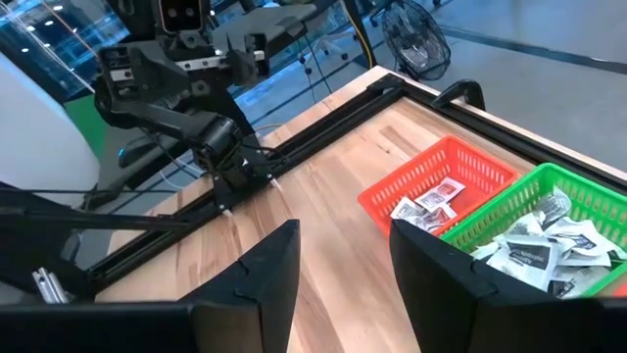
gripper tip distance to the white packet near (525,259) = 0.24 metres
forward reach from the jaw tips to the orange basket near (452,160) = 0.31 metres
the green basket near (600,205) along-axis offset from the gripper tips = 0.16 metres
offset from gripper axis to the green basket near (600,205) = 0.25 metres to the right / 0.07 metres down
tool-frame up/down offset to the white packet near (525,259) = 0.11 metres down
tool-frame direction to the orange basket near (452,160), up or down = down
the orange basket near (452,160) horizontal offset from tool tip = 0.17 metres to the right
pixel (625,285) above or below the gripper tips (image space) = below
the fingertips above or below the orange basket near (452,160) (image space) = below
